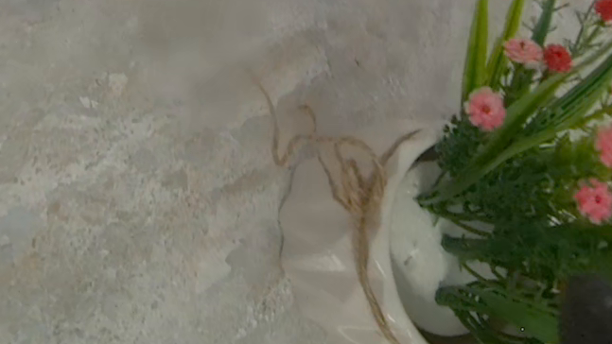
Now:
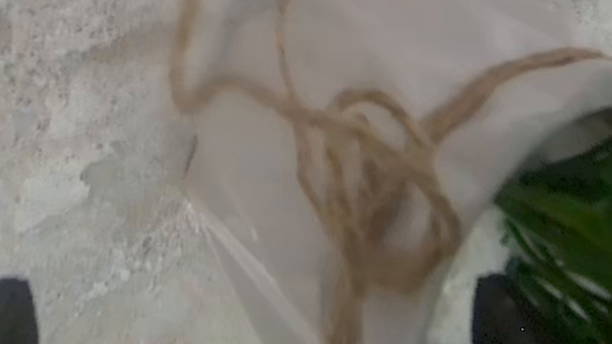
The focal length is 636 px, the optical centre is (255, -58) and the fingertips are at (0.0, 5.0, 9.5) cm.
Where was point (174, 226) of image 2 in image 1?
[278, 292]
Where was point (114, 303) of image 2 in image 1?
[251, 342]
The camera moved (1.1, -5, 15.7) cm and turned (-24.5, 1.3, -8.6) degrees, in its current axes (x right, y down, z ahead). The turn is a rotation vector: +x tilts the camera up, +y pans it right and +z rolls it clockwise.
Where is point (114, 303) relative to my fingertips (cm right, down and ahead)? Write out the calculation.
In image 1: (251, 342)
Lens distortion: small
With the camera's turn undone = (251, 342) rotated by (24.5, -1.3, 8.6) degrees = (206, 24)
Disparity in y = 24 − 303 = -279 px
Pixels from centre = 24 − (-58) = 82 px
Depth = (focal length × move down − pixels from centre × move ahead) / disparity = (636 × (-5) − 82 × 15.7) / (-279) = (-3180 − 1287.4) / (-279) = -4467.4 / (-279) = 16.0 cm
Right of the camera ≈ -3.5 cm
Down from the camera ≈ 8.5 cm
Offset = (right, down, depth) − fingertips = (-3.5, 8.5, 16.0) − (0.0, 5.0, 9.5) = (-3.5, 3.5, 6.5) cm
Would closing now pinch that exact spot? no
